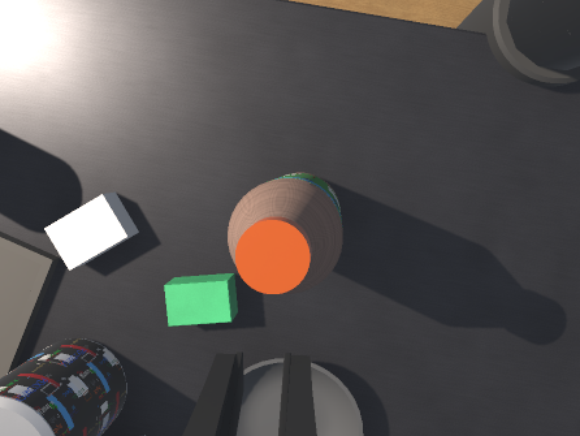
Say the depth of the block at pixel column 200, row 299. Approx. 39.3 centimetres.
Could you estimate how far the bottle at pixel column 280, row 240 is from the camera? Approx. 22.2 centimetres.
For this image, is the camera closer to the can at pixel column 29, row 428 or not, when compared with the bowl at pixel column 263, row 430? Reply YES or NO. YES.
